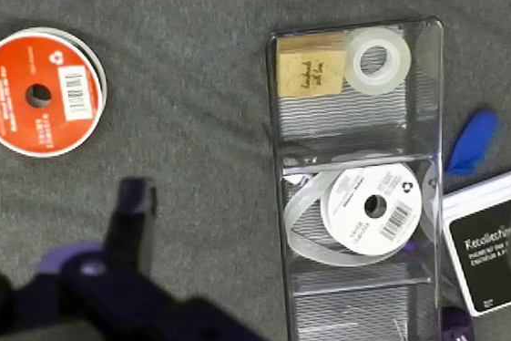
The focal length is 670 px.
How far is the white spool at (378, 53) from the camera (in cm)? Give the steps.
Real size ~ 5.3 cm
Endpoints: (378, 27), (378, 94)
Size in the image = 94 - 27 = 67 px
Depth = focal length * real size / size in the image = 670 * 5.3 / 67 = 53.0 cm
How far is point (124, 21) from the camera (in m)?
0.522
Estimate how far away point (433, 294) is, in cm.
60.3
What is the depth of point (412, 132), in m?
0.558
